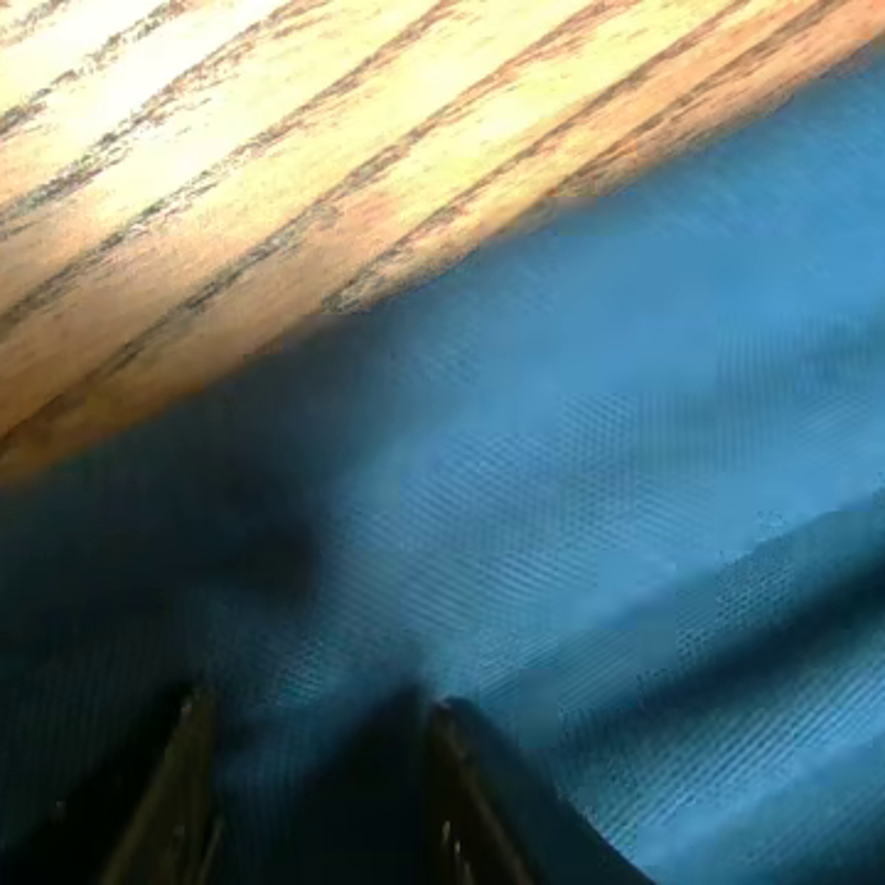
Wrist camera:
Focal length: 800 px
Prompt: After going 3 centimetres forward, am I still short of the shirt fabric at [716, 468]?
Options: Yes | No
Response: No

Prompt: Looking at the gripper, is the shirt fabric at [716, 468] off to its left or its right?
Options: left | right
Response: right

